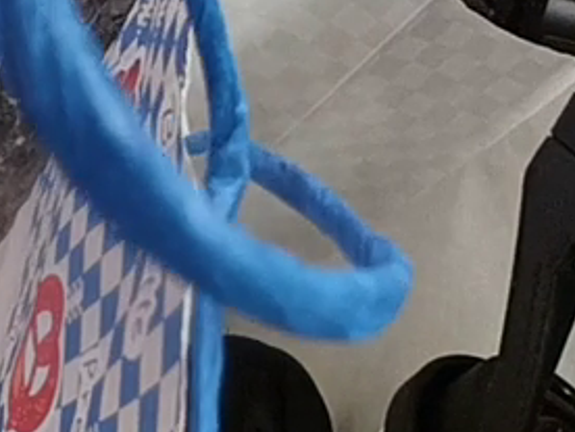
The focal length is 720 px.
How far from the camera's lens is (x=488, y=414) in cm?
13.7

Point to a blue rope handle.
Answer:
(109, 120)

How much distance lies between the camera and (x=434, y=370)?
17.4 cm

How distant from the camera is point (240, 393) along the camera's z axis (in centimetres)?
28.7

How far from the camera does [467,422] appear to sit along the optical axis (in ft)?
0.503

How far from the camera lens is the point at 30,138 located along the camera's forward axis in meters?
0.512

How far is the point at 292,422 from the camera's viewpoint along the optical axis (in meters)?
0.286

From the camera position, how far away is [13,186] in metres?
0.488

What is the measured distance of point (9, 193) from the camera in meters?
0.484
